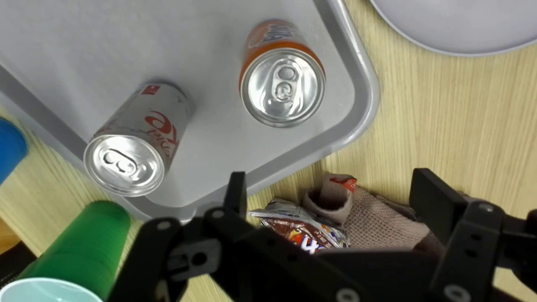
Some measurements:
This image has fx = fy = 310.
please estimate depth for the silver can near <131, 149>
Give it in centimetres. Roughly 20.9 cm.
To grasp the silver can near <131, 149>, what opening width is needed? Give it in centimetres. Roughly 5.1 cm.
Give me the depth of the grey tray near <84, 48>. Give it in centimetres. Roughly 27.3 cm.
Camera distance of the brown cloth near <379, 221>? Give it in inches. Roughly 14.1 in.
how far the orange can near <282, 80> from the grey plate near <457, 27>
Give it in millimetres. Roughly 195 mm.
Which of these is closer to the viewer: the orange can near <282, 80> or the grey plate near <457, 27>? The orange can.
